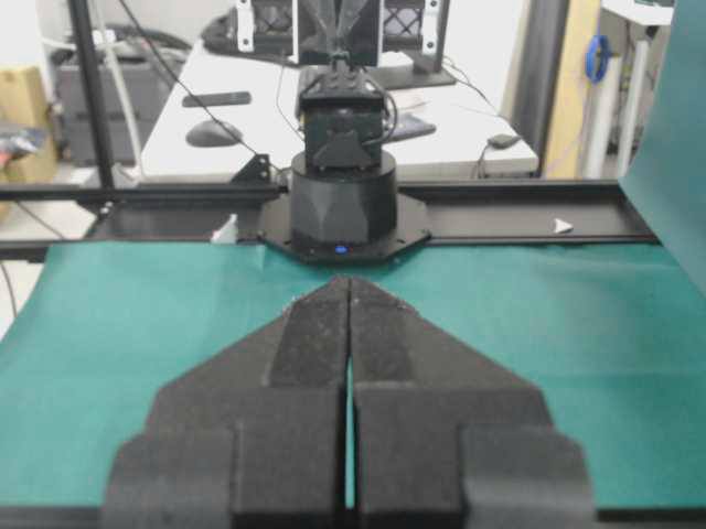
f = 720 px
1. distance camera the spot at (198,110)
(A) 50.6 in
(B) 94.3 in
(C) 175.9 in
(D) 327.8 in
A
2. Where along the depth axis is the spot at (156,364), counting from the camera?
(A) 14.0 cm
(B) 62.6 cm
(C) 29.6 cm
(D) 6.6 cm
B
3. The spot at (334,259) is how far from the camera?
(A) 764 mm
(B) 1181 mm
A
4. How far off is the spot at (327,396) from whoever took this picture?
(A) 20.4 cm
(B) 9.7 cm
B
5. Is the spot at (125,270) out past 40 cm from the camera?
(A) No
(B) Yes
B
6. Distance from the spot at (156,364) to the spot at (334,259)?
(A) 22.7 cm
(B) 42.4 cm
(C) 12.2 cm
A
